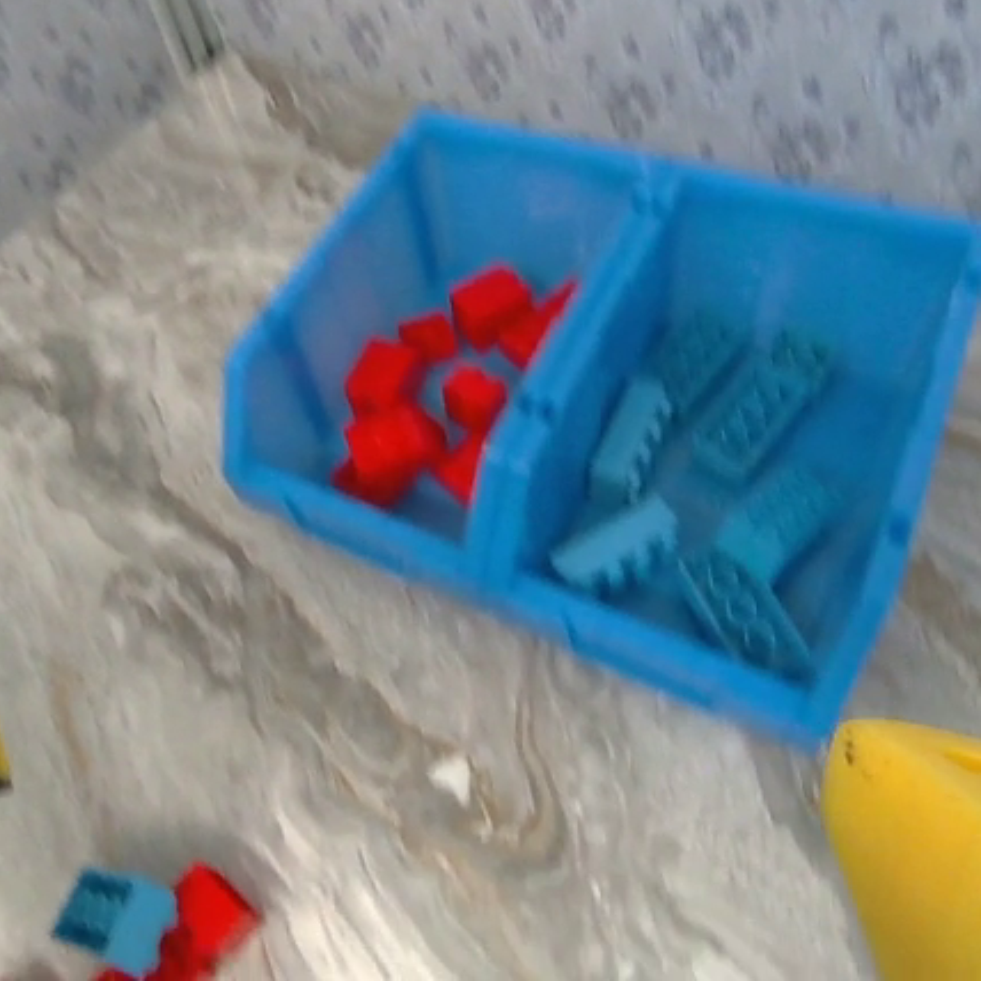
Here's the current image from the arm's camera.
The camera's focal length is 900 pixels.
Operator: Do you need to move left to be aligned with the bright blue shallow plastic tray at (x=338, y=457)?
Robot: Yep.
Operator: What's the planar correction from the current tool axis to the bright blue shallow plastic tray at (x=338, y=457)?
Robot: 0.026 meters to the left; 0.167 meters down.
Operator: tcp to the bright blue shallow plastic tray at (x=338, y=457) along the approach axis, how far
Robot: Approx. 0.402 meters.
